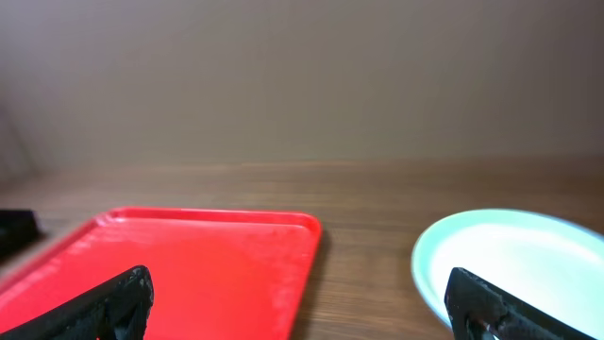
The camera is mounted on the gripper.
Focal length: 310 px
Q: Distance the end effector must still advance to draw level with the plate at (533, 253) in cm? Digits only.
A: 18.4
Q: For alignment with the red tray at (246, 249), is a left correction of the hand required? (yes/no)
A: Yes.
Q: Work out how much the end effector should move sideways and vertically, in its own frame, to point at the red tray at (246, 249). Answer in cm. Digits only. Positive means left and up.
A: [7.2, -19.6]
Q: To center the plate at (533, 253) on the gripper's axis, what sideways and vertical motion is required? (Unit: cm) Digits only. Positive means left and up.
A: [-24.6, -14.3]
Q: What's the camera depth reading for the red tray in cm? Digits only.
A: 40.8
